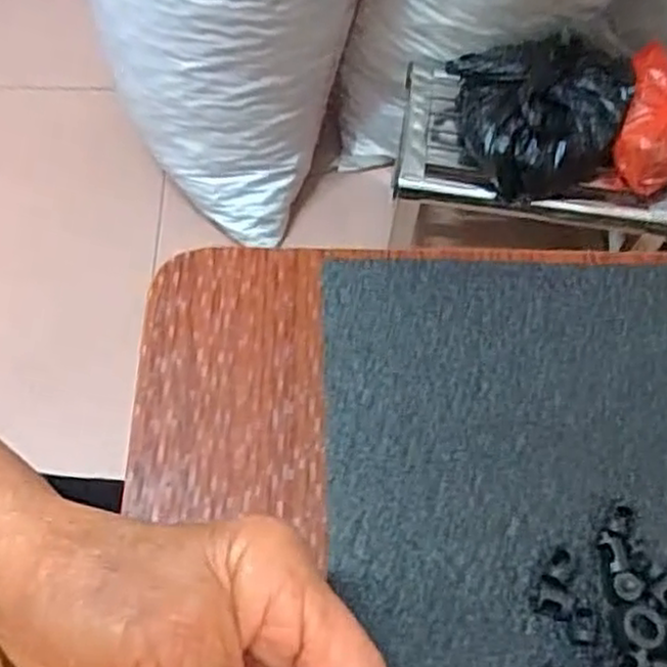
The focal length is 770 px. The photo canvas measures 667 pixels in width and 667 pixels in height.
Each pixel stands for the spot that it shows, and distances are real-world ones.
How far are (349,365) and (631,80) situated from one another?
2.097ft

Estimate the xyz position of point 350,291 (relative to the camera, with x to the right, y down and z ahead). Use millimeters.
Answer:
(7, -18, 329)

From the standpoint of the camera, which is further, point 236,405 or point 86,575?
point 236,405

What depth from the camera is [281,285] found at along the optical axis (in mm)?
341

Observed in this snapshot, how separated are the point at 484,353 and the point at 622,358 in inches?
2.30

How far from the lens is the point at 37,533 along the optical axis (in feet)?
0.727

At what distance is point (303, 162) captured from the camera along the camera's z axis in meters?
0.974

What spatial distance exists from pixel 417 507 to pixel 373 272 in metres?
0.104

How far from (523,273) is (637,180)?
526 mm

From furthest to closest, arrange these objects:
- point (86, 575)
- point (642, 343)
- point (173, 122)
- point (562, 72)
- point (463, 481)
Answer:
point (173, 122) > point (562, 72) > point (642, 343) > point (463, 481) > point (86, 575)

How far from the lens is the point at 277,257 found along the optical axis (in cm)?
34.4

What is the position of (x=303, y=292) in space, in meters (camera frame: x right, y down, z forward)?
(-0.013, -0.018, 0.340)

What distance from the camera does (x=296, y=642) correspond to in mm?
207

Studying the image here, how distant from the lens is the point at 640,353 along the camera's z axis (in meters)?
0.321

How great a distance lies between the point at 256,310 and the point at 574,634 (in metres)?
0.176

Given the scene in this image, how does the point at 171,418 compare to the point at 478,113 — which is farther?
the point at 478,113

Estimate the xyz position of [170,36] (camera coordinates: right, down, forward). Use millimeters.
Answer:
(-172, -313, 801)

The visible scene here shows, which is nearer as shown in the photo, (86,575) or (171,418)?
(86,575)

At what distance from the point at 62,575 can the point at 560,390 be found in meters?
0.197

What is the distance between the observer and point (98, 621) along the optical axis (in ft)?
0.669

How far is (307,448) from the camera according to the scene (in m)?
0.303

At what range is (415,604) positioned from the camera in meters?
0.269

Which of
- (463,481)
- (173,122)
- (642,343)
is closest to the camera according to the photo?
(463,481)
